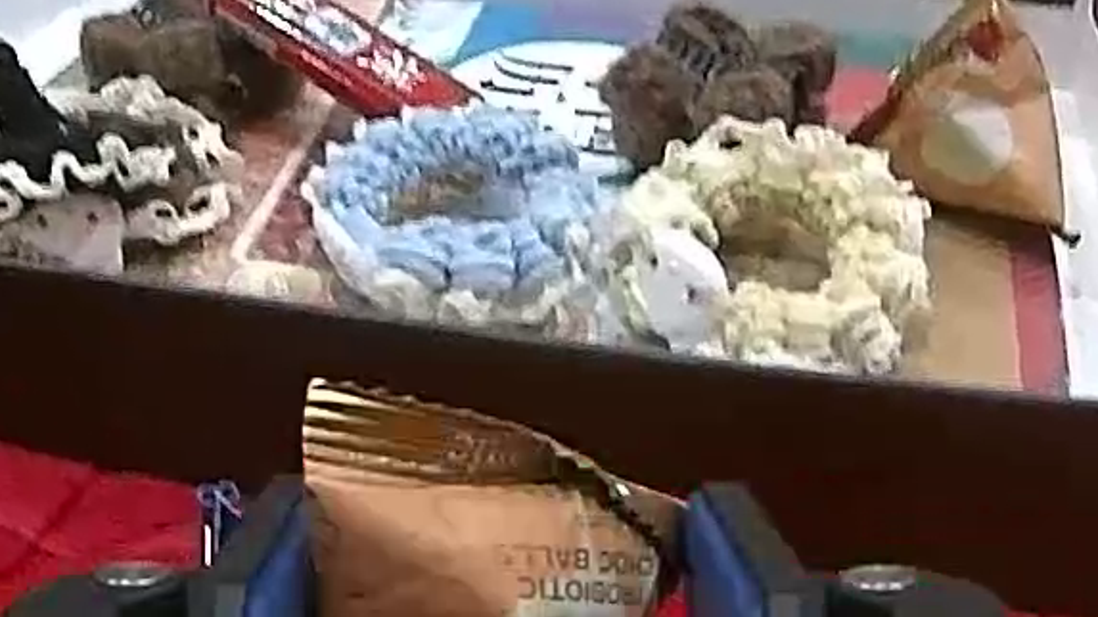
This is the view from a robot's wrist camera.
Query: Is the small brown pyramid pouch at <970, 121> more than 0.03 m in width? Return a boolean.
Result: true
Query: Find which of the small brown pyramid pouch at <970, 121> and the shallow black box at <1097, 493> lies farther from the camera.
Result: I think the small brown pyramid pouch.
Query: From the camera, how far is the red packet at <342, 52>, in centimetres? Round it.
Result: The depth is 34 cm.
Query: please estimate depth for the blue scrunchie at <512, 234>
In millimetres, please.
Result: 276 mm or so.
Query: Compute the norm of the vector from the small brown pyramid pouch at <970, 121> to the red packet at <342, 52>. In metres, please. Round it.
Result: Estimated: 0.15 m.
